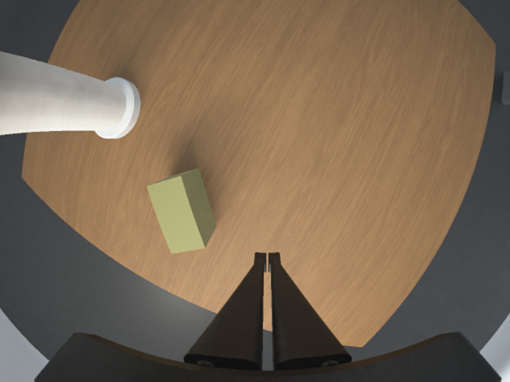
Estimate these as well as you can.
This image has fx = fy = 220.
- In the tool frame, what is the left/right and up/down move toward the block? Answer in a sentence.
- Move the gripper 0.090 m to the left and 0.006 m up.
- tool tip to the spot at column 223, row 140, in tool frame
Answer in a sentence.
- Head 0.057 m to the left, 0.080 m up and 0.146 m forward.
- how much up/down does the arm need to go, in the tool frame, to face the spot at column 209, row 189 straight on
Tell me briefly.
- Shift 0.016 m up to line up.
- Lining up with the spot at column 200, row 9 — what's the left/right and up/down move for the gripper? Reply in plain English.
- Needs 0.098 m to the left and 0.279 m up to point at the spot at column 200, row 9.
